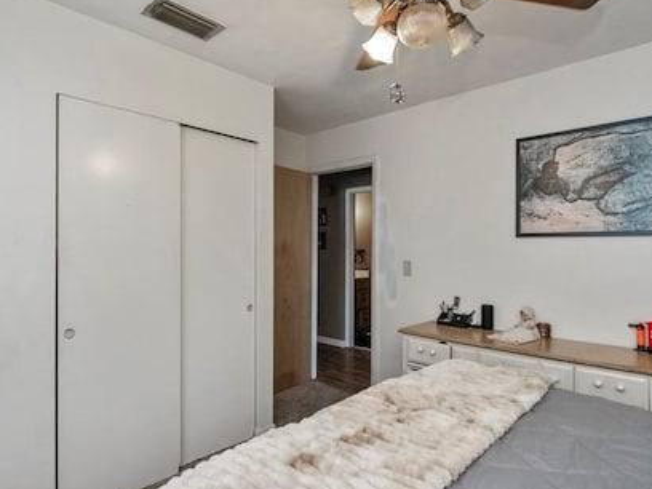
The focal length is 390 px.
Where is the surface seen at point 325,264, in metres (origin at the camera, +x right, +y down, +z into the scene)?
(-0.02, 0.28, 5.45)

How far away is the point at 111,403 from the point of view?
79.8 inches

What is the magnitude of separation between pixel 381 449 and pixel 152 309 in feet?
5.26

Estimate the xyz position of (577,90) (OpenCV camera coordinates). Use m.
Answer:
(1.57, -0.96, 2.52)

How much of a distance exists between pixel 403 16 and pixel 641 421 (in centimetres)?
156

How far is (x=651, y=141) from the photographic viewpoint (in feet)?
7.41

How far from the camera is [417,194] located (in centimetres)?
327

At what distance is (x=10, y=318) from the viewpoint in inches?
67.8

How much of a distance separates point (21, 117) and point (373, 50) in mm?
1602

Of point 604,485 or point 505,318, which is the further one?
point 505,318

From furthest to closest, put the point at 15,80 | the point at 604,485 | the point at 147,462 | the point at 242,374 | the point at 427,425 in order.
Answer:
the point at 242,374
the point at 147,462
the point at 15,80
the point at 427,425
the point at 604,485

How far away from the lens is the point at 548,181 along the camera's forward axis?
261 cm

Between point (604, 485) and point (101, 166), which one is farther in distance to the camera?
point (101, 166)

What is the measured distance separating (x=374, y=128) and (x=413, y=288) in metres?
1.45

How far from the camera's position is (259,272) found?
2.80 meters

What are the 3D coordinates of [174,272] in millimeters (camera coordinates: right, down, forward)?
(-897, 168, 2306)

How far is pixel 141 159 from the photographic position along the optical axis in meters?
2.18

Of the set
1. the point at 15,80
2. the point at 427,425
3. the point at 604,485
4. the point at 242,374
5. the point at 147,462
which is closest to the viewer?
the point at 604,485

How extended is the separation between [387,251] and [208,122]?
1806mm

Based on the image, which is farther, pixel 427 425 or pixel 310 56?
pixel 310 56

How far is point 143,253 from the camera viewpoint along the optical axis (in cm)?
218

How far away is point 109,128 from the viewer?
2055 millimetres

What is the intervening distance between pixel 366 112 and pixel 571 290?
2.08 m
